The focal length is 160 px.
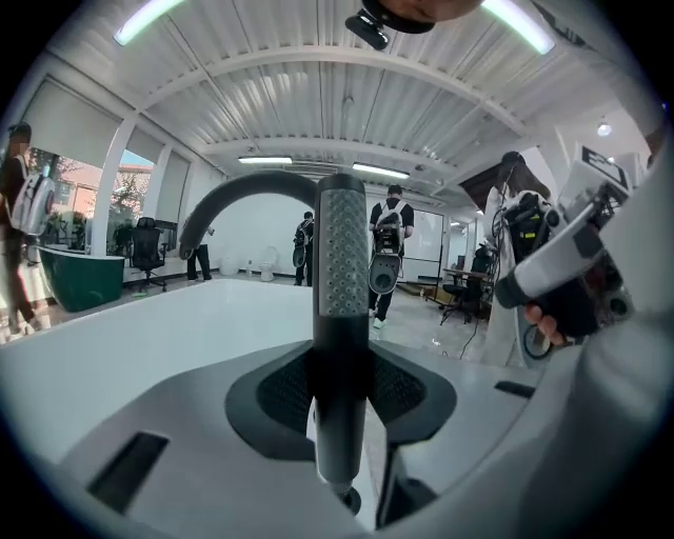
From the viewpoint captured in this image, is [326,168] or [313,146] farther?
[326,168]

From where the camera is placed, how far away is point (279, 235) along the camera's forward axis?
13.156 feet

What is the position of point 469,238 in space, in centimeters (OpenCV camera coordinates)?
(410.9, -80.7, 413.5)

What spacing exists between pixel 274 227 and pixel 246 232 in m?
0.80

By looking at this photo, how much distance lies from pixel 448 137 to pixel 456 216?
10.085 feet

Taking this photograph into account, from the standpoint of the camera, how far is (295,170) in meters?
3.34

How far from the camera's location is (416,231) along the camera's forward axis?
2618 millimetres

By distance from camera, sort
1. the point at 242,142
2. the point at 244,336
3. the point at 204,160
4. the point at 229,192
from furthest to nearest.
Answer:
the point at 204,160 → the point at 242,142 → the point at 244,336 → the point at 229,192

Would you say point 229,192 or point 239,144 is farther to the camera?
point 239,144

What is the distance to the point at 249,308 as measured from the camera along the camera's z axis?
2.704 ft

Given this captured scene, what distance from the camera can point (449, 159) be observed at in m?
2.42

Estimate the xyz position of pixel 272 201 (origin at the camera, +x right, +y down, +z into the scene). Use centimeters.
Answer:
(-174.4, -167.1, 391.4)

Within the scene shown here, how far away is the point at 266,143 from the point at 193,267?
2825 mm

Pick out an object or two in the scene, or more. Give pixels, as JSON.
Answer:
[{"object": "dark green tub", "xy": [79, 283]}, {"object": "small dark round fitting", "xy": [352, 504]}]

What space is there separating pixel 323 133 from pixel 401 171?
1.68 meters

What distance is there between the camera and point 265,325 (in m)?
0.80

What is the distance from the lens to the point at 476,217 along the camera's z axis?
3819 millimetres

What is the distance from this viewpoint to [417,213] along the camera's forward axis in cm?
258.7
